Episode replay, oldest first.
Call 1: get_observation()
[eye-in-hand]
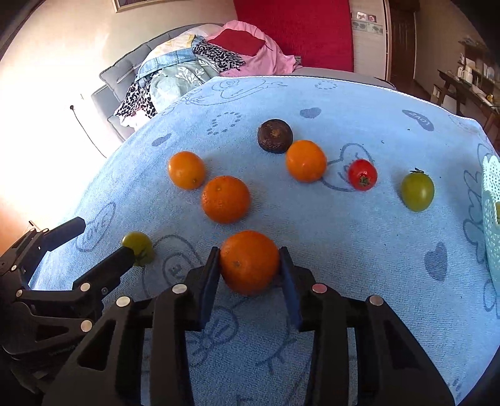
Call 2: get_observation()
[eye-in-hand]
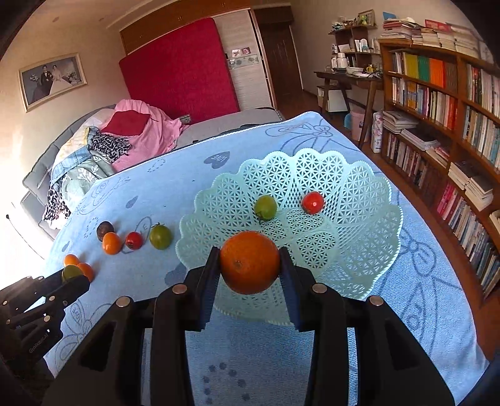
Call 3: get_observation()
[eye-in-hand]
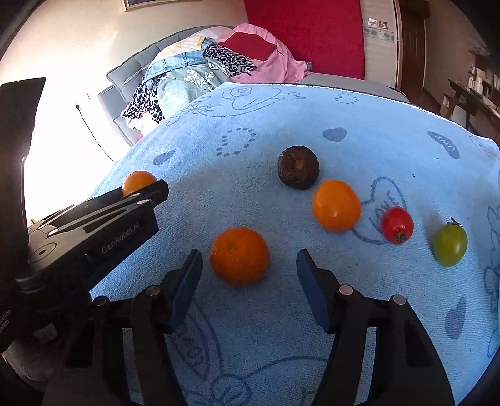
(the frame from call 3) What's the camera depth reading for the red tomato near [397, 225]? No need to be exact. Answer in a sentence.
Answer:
Its depth is about 109 mm.
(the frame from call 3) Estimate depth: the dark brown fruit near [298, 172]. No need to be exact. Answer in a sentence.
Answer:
It's roughly 164 mm from the lens.
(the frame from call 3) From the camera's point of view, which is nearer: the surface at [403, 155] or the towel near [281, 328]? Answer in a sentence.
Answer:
The towel near [281, 328] is closer to the camera.
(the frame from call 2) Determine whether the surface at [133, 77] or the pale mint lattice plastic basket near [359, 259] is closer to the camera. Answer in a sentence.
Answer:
The pale mint lattice plastic basket near [359, 259] is the nearer one.
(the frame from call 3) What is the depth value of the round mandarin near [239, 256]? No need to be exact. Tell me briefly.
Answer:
111 mm, roughly.
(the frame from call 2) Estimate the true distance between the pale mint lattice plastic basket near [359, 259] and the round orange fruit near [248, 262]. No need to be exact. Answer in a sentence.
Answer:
It comes to 107 mm.
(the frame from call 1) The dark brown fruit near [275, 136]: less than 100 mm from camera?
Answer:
No
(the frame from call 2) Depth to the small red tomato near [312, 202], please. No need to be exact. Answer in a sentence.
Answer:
It's about 215 mm away.
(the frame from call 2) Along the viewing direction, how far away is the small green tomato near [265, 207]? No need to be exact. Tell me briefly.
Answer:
Estimated at 229 mm.
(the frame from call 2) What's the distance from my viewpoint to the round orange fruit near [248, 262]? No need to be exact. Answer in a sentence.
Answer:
That's 101 mm.
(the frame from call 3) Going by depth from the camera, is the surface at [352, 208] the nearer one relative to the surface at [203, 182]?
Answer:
Yes
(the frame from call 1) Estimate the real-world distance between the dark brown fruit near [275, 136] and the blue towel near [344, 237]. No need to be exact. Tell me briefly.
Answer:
Close to 126 mm.
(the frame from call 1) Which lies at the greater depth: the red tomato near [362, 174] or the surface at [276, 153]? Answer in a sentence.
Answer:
I think the surface at [276, 153].
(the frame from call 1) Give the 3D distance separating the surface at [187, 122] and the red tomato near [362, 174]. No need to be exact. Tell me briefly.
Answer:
~281 mm
